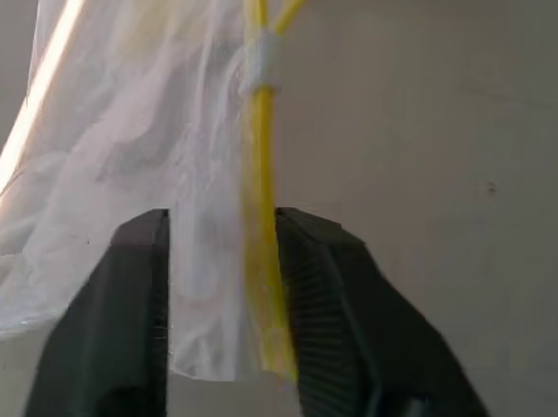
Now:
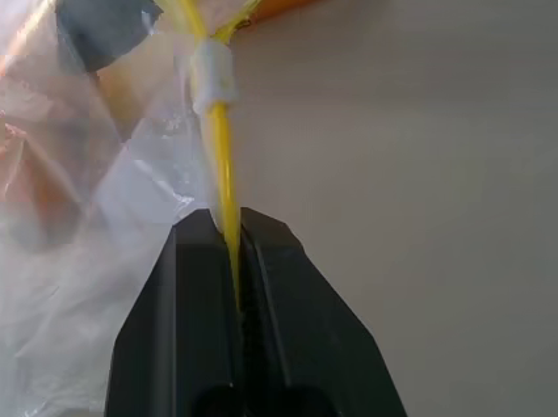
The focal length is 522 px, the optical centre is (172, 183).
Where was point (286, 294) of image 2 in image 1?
on the gripper
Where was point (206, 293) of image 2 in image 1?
on the gripper
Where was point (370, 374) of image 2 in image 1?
on the gripper
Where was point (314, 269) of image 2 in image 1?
on the gripper
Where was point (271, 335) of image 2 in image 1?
on the gripper
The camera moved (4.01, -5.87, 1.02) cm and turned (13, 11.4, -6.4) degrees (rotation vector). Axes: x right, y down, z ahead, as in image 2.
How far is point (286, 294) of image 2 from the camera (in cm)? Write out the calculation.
In image 1: it moves with the camera, so can't triangulate
Estimated depth ≈ 7.0 cm
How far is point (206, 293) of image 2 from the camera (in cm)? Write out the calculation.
In image 1: it moves with the camera, so can't triangulate
Estimated depth ≈ 7.0 cm
